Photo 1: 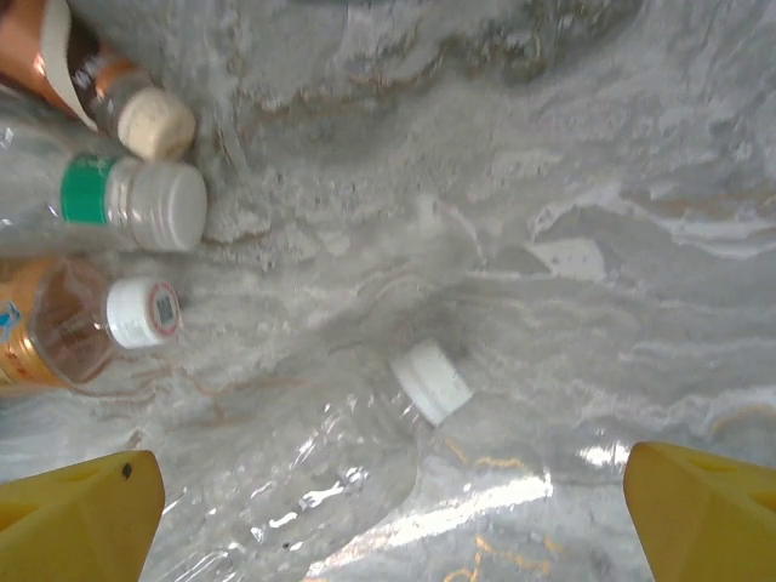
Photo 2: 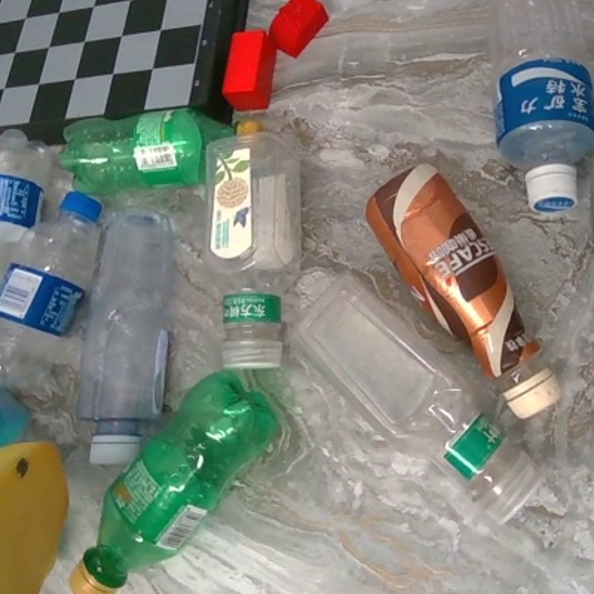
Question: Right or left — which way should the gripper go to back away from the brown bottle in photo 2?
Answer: Left

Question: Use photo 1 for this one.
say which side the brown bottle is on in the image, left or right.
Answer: Left

